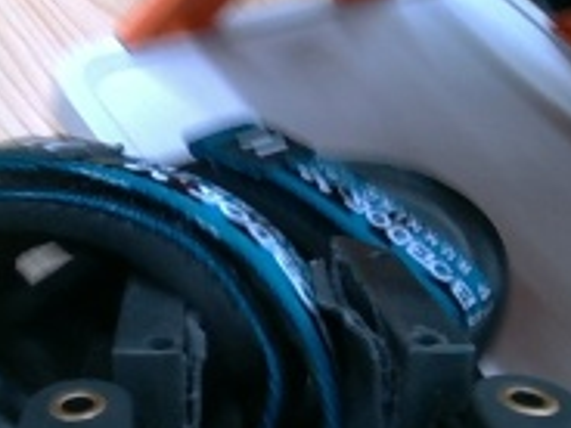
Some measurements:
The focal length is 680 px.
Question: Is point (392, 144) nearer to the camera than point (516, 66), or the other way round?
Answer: Point (392, 144)

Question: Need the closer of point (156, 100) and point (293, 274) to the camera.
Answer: Point (293, 274)

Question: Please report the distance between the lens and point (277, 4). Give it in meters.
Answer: 0.280 meters

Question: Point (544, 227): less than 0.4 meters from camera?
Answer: Yes

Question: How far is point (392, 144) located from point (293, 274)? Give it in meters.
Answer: 0.171 meters

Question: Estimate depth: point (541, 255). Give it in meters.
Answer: 0.246 meters

